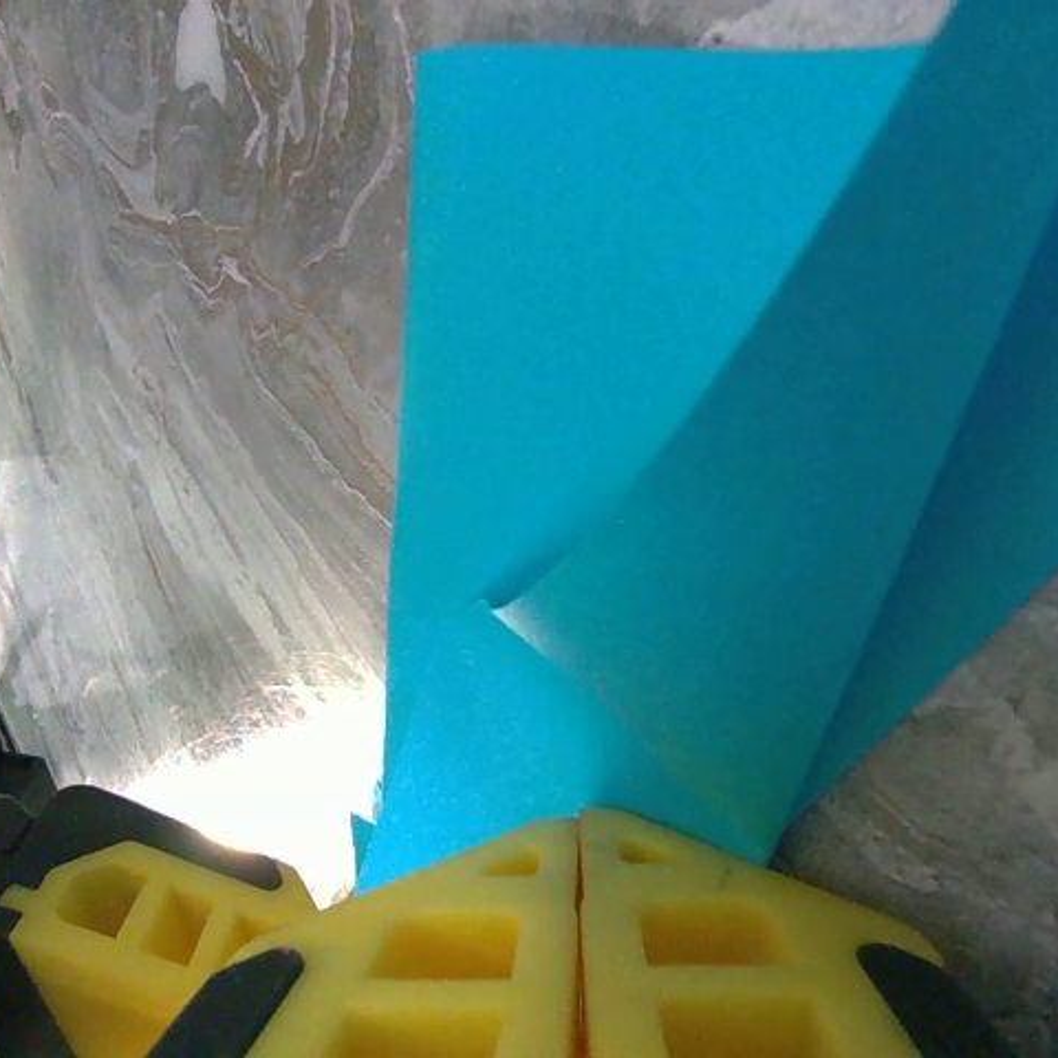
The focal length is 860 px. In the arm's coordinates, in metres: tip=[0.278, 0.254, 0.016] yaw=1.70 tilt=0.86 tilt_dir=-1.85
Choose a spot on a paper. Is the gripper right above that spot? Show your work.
Paper: pixel (748, 397)
Going straight down, the gripper lands at: (609, 842)
Gap right in the picture ~ 0.021 m
Gap up in the picture ~ 0.049 m
Picture right, in the arm's axes = (cos(yaw), sin(yaw)) = (cos(1.70), sin(1.70)) = (-0.129, 0.992)
Picture up, in the arm's axes = (-sin(yaw), cos(yaw)) = (-0.992, -0.129)
Move = gap right * picture right + gap up * picture up = 0.021 * (-0.129, 0.992) + 0.049 * (-0.992, -0.129) = (-0.051, 0.015) m
Target = tip + move = (0.278, 0.254) + (-0.051, 0.015) = (0.227, 0.269) m
Distance to move = sqrt((-0.051)**2 + 0.015**2) = 0.053 m
Lined up (within 0.02 m)? 0.053 >= 0.02, so no
